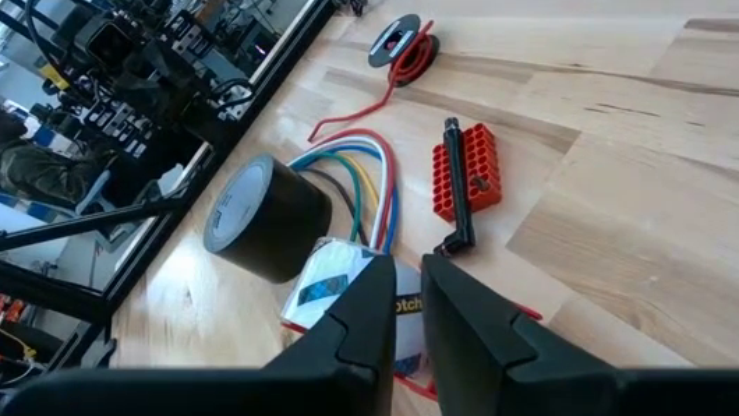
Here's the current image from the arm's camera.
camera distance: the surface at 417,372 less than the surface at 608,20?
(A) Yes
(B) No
(A) Yes
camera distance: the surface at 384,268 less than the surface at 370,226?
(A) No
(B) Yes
(B) Yes
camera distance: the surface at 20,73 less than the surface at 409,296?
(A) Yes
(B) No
(B) No
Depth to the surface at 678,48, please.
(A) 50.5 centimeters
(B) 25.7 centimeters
(B) 25.7 centimeters
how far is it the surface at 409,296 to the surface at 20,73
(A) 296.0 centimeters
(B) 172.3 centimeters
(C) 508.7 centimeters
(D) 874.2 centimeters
(C) 508.7 centimeters
